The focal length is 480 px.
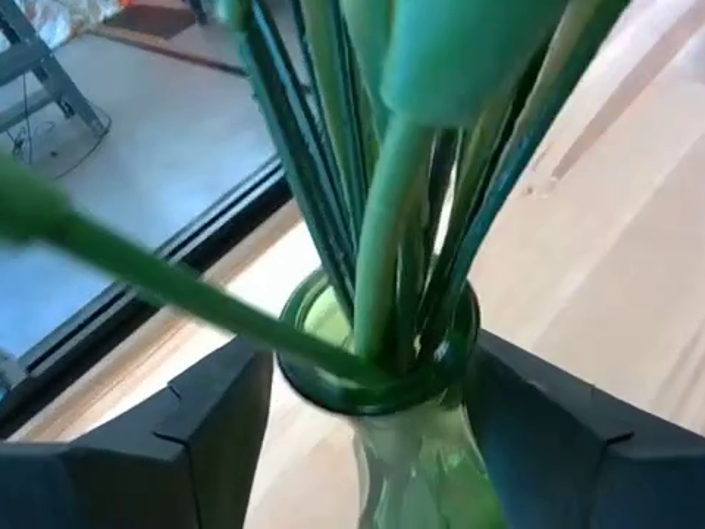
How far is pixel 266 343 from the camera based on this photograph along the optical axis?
0.240ft

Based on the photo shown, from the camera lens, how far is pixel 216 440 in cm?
6.6

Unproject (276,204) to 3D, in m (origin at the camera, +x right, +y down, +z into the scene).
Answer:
(-0.052, -0.041, 0.325)

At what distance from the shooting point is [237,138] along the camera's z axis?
2.243m

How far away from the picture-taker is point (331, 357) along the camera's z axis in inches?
3.35

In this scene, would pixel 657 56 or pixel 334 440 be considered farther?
pixel 657 56

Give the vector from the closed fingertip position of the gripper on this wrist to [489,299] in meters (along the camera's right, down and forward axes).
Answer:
(0.062, -0.003, 0.126)

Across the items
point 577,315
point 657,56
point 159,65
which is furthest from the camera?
point 159,65

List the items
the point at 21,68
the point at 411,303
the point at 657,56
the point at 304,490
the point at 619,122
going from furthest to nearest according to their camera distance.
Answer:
the point at 21,68, the point at 657,56, the point at 619,122, the point at 304,490, the point at 411,303

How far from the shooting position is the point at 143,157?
2339 mm

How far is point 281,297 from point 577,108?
22.5 cm

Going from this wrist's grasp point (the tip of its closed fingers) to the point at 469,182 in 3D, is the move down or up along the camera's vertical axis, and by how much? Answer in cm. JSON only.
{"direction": "up", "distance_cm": 3.3}

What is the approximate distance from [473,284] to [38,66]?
2.963 meters

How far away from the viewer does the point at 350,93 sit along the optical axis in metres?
0.070

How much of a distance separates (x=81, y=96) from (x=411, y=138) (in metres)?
3.081

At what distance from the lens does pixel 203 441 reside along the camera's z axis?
6.1cm

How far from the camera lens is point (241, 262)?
29.9cm

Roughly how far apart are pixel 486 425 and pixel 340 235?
0.152 feet

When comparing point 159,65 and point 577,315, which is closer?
point 577,315

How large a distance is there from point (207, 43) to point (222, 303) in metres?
3.610

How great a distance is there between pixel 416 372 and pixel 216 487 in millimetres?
45

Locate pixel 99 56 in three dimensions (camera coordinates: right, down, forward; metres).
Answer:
(-1.976, -1.621, 3.597)

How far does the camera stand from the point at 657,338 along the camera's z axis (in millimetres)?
202

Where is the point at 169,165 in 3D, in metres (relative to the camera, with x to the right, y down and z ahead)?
(-0.869, -0.471, 2.217)

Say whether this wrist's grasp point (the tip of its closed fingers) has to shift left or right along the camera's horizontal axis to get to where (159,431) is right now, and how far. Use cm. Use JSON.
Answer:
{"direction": "left", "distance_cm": 2.9}

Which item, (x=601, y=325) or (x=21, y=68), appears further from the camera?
(x=21, y=68)

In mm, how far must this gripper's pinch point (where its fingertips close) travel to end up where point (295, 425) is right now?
123
